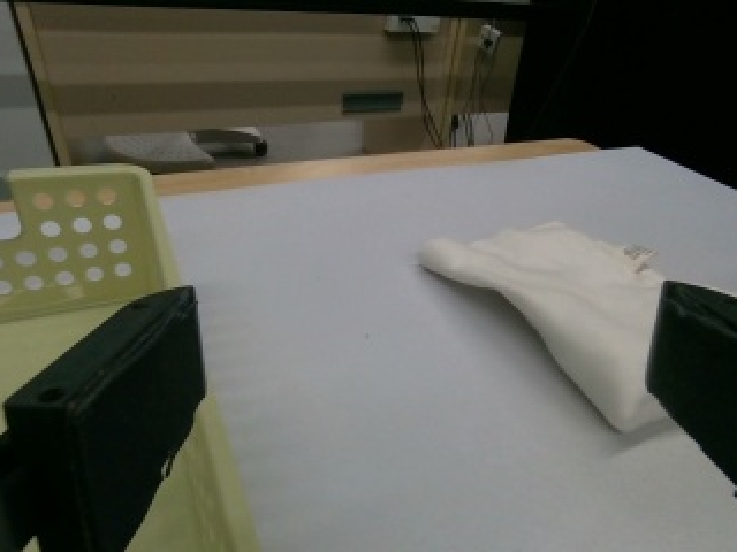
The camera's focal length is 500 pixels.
Prompt: In terms of distance to the camera, which is greater: point (111, 284) or point (339, 109)?
Response: Point (339, 109) is farther.

Prompt: Say the depth of point (351, 215). Use mm.
Response: Approximately 426 mm.

Prompt: In this image, is point (116, 42) over 660 mm away from the camera? Return a boolean.
Response: true

